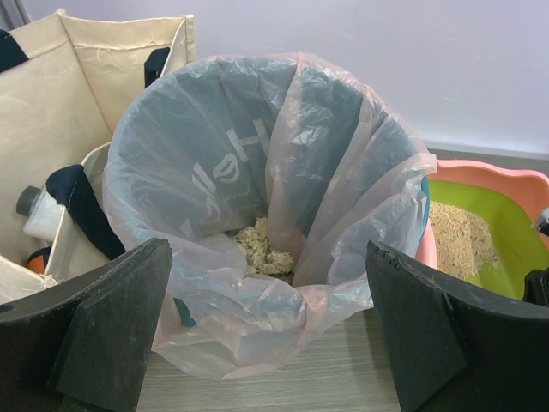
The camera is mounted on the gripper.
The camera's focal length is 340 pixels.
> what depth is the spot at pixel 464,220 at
It's about 0.595 metres away.
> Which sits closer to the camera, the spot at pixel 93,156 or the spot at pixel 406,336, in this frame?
The spot at pixel 406,336, I think.
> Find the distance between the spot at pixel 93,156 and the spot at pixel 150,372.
~0.275 metres
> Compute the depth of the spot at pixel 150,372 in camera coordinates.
0.397 metres or so.
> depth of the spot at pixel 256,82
Roughly 0.322 metres.
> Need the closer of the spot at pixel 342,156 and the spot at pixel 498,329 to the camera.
That's the spot at pixel 498,329.
